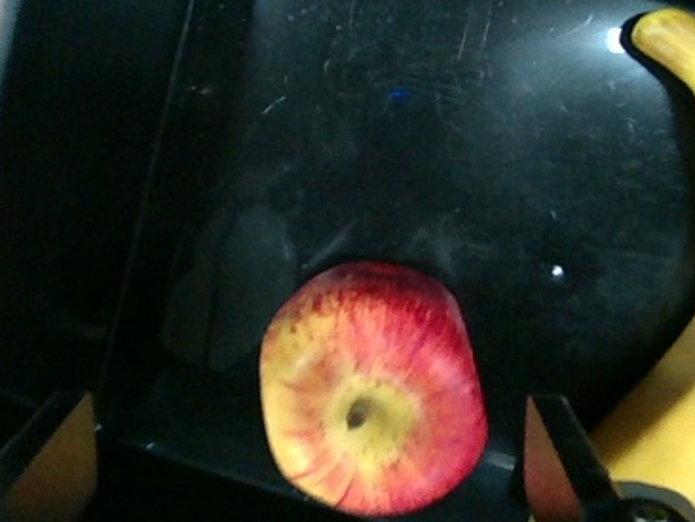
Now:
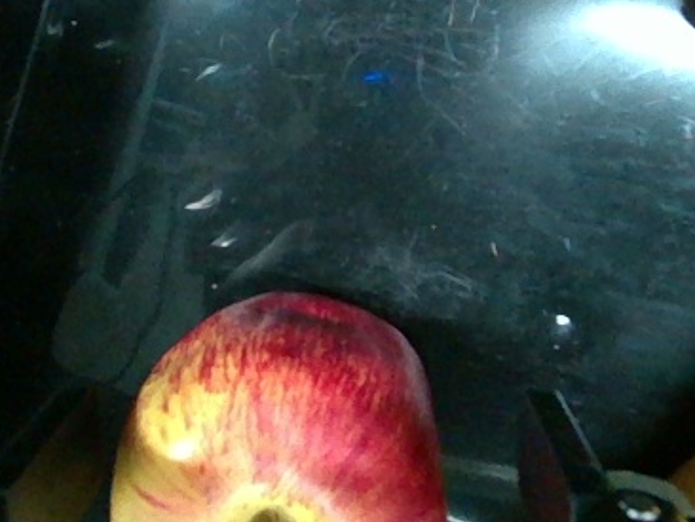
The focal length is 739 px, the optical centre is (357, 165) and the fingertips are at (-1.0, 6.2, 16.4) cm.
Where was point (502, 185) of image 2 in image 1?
[503, 176]
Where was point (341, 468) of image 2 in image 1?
[409, 357]
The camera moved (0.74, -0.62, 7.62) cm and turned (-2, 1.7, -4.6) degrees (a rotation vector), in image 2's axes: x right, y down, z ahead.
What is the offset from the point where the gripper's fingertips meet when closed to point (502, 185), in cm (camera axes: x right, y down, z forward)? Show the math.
Same point in image 1: (503, 176)
Lens distortion: small
Without the rotation = (503, 176) rotated by (2, -1.7, 4.6) degrees = (480, 161)
Disparity in y = 161 - 185 = -24 px
Pixels from centre = 161 - 165 = -4 px
Depth = (focal length * move down - pixels from centre * move ahead) / disparity = (739 * (-0.62) - (-4) * 7.62) / (-24) = (-458.18 - (-30.48)) / (-24) = -427.7 / (-24) = 17.8 cm
Right of the camera = (x - centre x) * depth / focal length = (502 - 357) * 17.8 / 739 = 3.5 cm
Down from the camera = (y - centre y) * depth / focal length = (185 - 165) * 17.8 / 739 = 0.5 cm
Offset = (right, down, depth) - fingertips = (3.5, 0.5, 17.8) - (-1.0, 6.2, 16.4) = (4.5, -5.7, 1.4) cm
Would the fingertips close on that exact spot? no
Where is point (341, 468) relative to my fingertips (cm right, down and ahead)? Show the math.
Same point in image 1: (409, 357)
Lens distortion: small
Without the rotation = (409, 357) rotated by (2, -1.7, 4.6) degrees = (372, 332)
Disparity in y = 332 - 468 = -136 px
Pixels from centre = 332 - 165 = 167 px
Depth = (focal length * move down - pixels from centre * move ahead) / disparity = (739 * (-0.62) - 167 * 7.62) / (-136) = (-458.18 - 1272.54) / (-136) = -1730.72 / (-136) = 12.7 cm
Right of the camera = (x - centre x) * depth / focal length = (341 - 357) * 12.7 / 739 = -0.3 cm
Down from the camera = (y - centre y) * depth / focal length = (468 - 165) * 12.7 / 739 = 5.2 cm
Offset = (right, down, depth) - fingertips = (-0.3, 5.2, 12.7) - (-1.0, 6.2, 16.4) = (0.7, -1.0, -3.7) cm
Would the fingertips close on that exact spot? maybe
